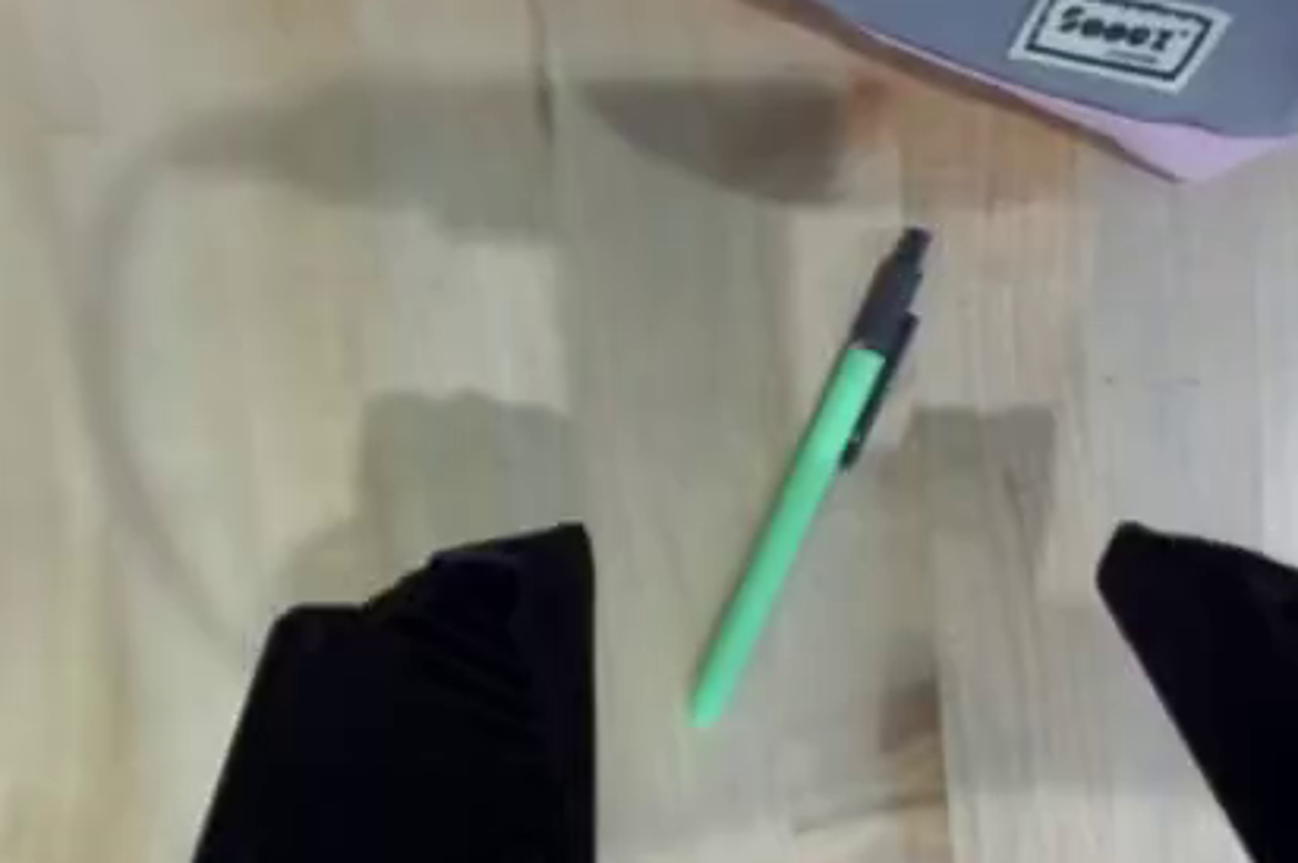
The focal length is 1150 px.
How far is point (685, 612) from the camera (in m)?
0.323
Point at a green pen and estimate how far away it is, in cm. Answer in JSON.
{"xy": [801, 496], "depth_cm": 30.9}
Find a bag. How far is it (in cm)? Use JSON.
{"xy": [1069, 7], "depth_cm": 24.3}
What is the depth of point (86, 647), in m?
0.328
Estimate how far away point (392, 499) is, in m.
0.319
